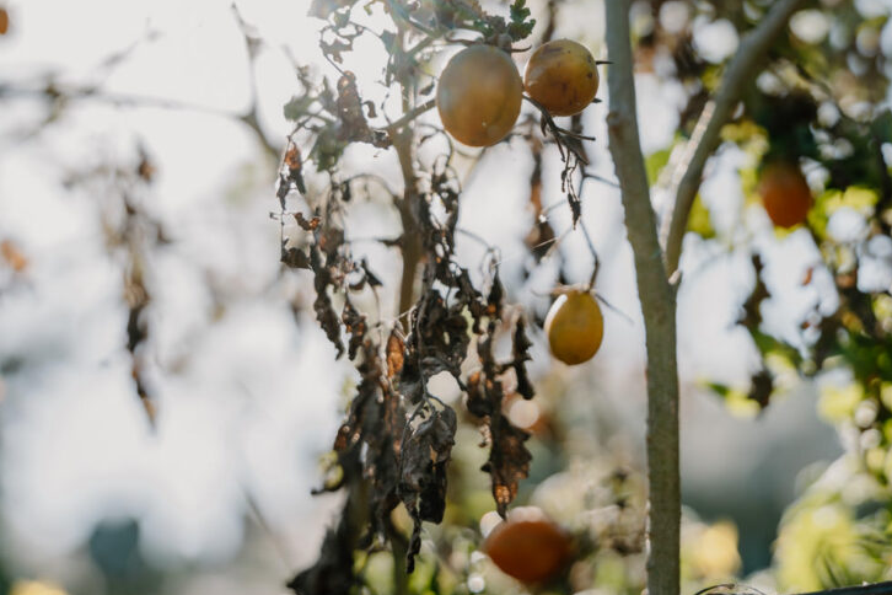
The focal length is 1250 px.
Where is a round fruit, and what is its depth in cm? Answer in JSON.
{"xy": [479, 96], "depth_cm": 37.2}
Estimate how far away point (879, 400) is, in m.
0.542
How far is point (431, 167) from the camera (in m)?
0.431
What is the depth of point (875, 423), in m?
0.548
